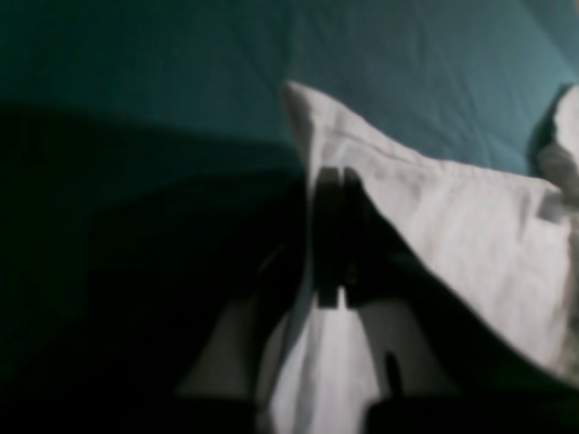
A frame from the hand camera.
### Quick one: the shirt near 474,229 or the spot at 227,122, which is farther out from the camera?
shirt near 474,229

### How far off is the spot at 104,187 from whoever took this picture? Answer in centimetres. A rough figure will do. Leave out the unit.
11

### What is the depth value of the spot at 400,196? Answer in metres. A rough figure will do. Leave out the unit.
0.18

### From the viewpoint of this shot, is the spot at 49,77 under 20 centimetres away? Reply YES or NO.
YES

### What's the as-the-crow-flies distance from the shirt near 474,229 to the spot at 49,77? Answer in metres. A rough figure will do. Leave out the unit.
0.25

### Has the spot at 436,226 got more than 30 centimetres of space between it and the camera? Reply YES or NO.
NO

